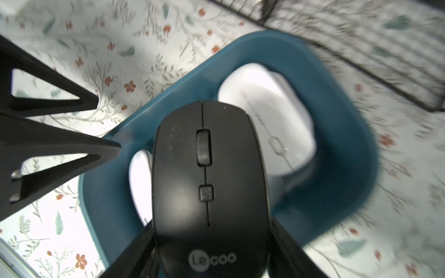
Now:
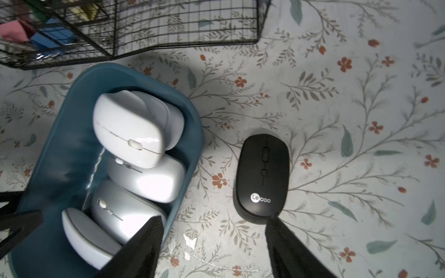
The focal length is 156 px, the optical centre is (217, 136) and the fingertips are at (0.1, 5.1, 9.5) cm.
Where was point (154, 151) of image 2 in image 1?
[292, 166]
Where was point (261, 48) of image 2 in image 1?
[430, 121]
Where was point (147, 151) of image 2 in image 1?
[284, 160]
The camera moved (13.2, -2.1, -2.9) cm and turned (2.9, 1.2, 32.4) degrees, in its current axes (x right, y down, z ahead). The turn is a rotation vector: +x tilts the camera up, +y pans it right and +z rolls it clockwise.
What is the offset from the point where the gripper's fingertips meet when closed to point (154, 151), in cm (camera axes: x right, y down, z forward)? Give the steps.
In image 1: (292, 166)
Lens distortion: small
With the camera's turn undone = (292, 166) rotated by (-2.9, -1.2, -32.4) degrees = (295, 130)
Shift in x = 295 - 154 = 141 px
Pixels from centre = 295 - 217 = 78 px
Depth = (focal length * move right - pixels from centre * move ahead) / shift = (156 * 13.2 - 78 * (-2.9)) / 141 = (2059.2 - (-226.2)) / 141 = 2285.4 / 141 = 16.2 cm
Right of the camera ~ -6.5 cm
Down from the camera ~ 1.4 cm
Offset = (right, down, depth) - fingertips = (-6.5, 1.4, 16.2) - (0.1, 5.1, 9.5) = (-6.6, -3.7, 6.7) cm
Would closing now pinch that exact spot? no
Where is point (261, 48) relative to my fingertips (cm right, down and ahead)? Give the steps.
In image 1: (430, 121)
Lens distortion: small
With the camera's turn undone = (430, 121) rotated by (-2.9, -1.2, -32.4) degrees = (380, 23)
Shift in x = 380 - 261 = 119 px
Pixels from centre = 380 - 217 = 163 px
Depth = (focal length * move right - pixels from centre * move ahead) / shift = (156 * 13.2 - 163 * (-2.9)) / 119 = (2059.2 - (-472.7)) / 119 = 2531.9 / 119 = 21.3 cm
Right of the camera ~ 6.1 cm
Down from the camera ~ -11.2 cm
Offset = (right, down, depth) - fingertips = (6.1, -11.2, 21.3) - (0.1, 5.1, 9.5) = (6.0, -16.3, 11.8) cm
Would closing now pinch that exact spot? no
